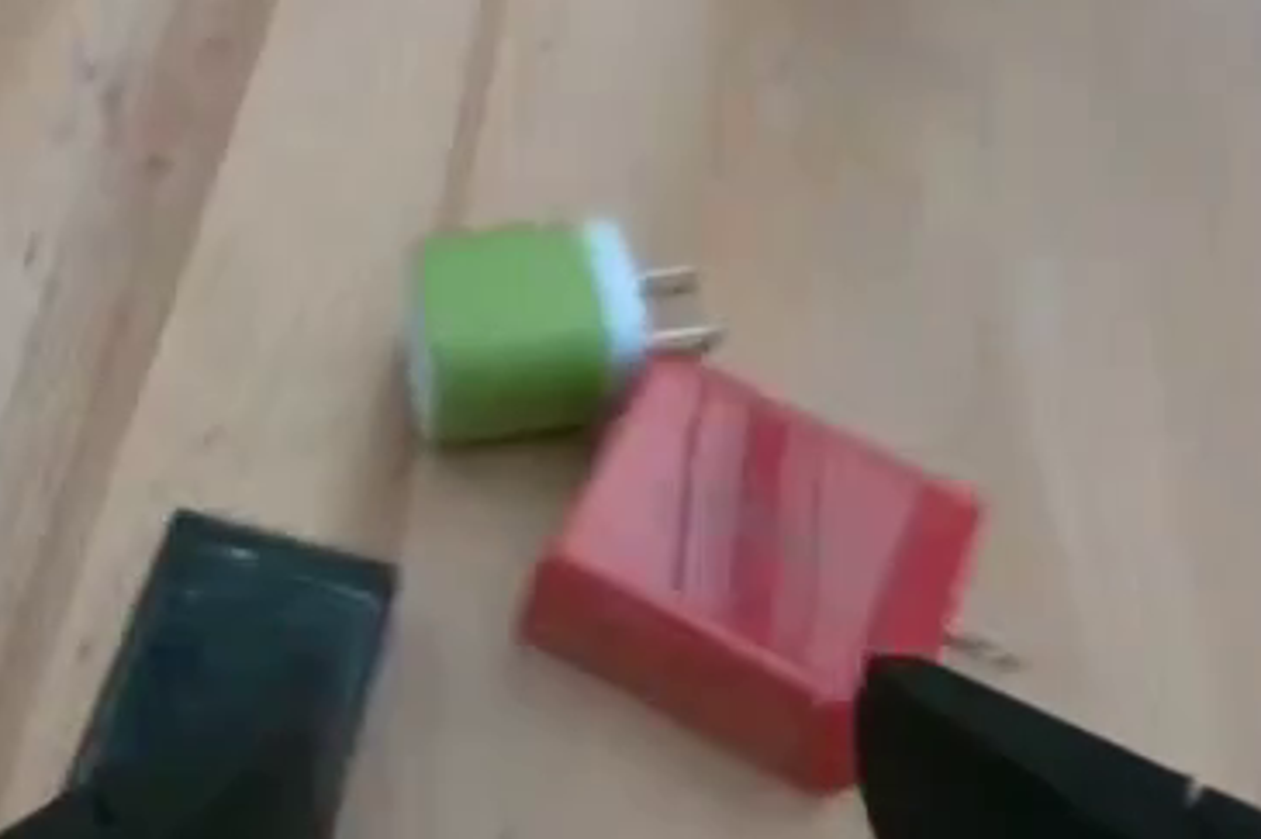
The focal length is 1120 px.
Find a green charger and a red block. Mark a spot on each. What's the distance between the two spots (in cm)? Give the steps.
Green charger: pixel (526, 336), depth: about 16.8 cm
Red block: pixel (754, 567), depth: about 15.5 cm
Offset in the image plane: about 4.6 cm
Depth offset = 16.8 - 15.5 = 1.3 cm
Straight-line distance = sqrt(offset in the image plane^2 + depth offset^2) = sqrt(4.6^2 + 1.3^2) = 4.8 cm
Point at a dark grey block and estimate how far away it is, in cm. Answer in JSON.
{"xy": [240, 664], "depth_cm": 15.0}
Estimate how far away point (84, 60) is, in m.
0.220
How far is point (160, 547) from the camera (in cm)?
15.8
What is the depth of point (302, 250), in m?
0.205
